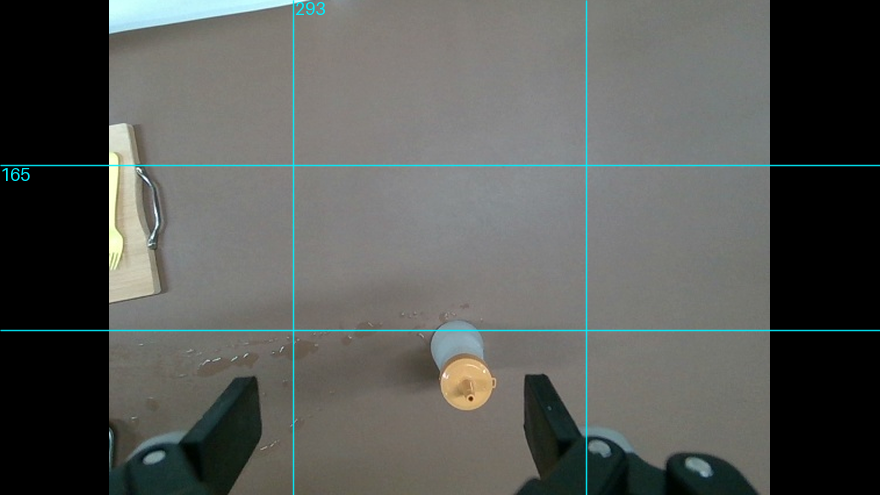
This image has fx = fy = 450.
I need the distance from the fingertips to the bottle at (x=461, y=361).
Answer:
From the fingertips, the distance to the bottle at (x=461, y=361) comes to 0.320 m.
